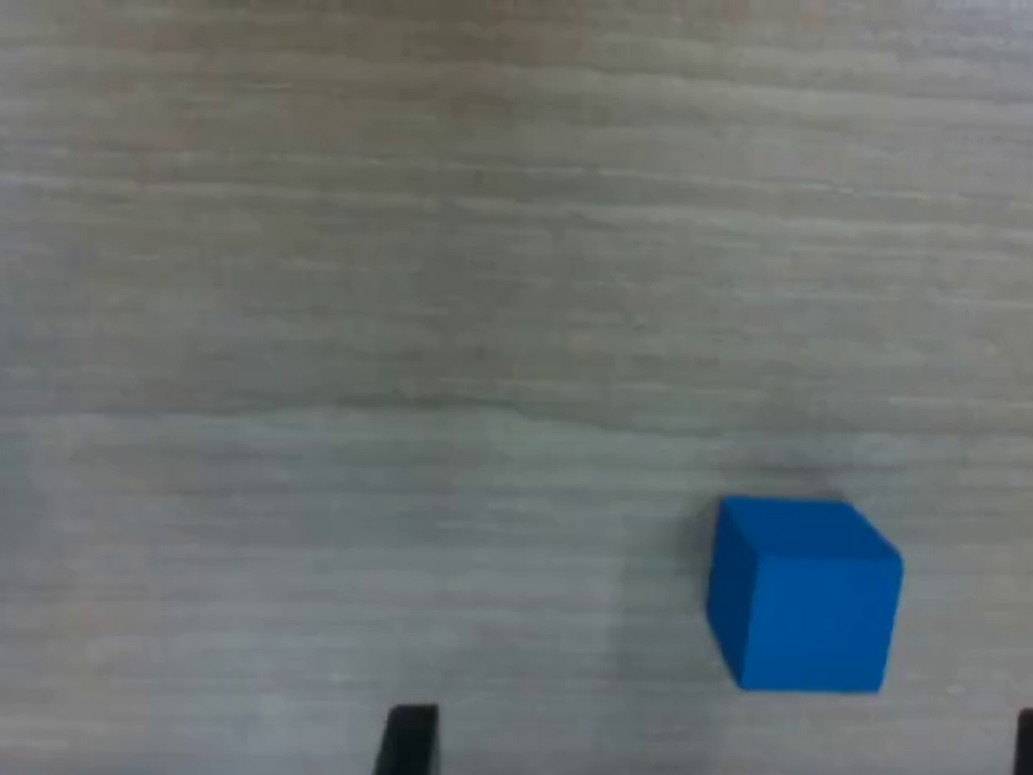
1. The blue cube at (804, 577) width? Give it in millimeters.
35 millimeters
